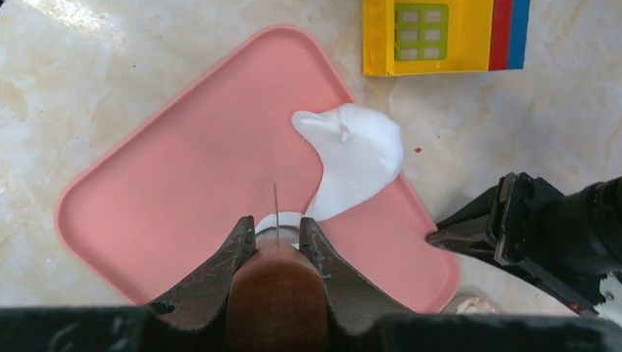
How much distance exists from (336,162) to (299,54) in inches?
3.37

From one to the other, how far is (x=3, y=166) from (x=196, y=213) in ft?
0.413

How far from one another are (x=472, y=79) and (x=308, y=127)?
6.44 inches

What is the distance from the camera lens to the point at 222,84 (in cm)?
29.2

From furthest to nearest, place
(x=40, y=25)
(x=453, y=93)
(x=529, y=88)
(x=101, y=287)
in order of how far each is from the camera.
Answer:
1. (x=529, y=88)
2. (x=453, y=93)
3. (x=101, y=287)
4. (x=40, y=25)

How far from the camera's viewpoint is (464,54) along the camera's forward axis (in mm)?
349

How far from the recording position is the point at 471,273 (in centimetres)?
43.3

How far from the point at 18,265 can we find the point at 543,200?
0.375 meters

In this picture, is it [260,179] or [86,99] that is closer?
[86,99]

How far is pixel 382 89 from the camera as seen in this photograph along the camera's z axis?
0.343m

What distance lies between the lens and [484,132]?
1.293 ft

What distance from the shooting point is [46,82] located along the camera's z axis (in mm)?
252

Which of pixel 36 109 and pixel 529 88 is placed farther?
pixel 529 88

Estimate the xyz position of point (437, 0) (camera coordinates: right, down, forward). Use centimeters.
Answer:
(10.1, -14.1, 33.8)

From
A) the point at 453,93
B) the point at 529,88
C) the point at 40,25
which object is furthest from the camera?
the point at 529,88

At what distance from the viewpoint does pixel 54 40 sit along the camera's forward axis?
0.814 feet

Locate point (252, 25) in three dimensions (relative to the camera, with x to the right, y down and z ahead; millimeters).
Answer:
(-41, -105, 291)

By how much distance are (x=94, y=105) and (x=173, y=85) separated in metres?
0.052

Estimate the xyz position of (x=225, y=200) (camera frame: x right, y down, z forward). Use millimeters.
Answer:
(-64, 18, 314)

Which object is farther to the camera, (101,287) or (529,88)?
(529,88)

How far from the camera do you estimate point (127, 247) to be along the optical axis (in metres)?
0.294

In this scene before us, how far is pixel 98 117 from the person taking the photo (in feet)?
0.880

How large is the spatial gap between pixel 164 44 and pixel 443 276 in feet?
1.073
